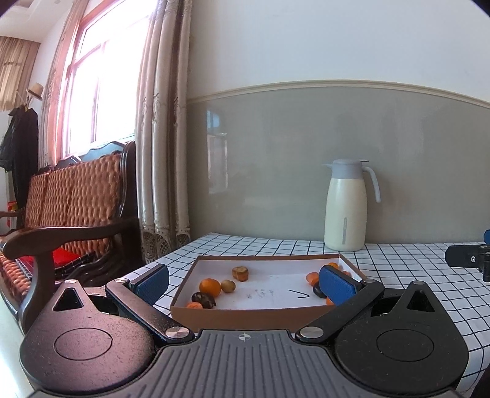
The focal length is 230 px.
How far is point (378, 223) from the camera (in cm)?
70.2
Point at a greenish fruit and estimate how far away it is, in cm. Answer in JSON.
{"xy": [228, 285], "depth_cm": 42.5}
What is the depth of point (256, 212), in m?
0.851
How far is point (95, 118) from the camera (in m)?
1.261
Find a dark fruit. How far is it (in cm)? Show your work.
Pixel: (203, 300)
Edge pixels: (193, 293), (214, 306)
Size in pixels = sqrt((214 - 193)**2 + (306 - 293)**2) = 25 px
Real size ~ 4.1 cm
Depth = focal length * real size / size in pixels = 230 * 4.1 / 25 = 37.7 cm
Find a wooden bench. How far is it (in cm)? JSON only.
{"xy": [70, 208], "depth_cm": 100.8}
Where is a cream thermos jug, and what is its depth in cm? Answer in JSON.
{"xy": [346, 206], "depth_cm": 62.4}
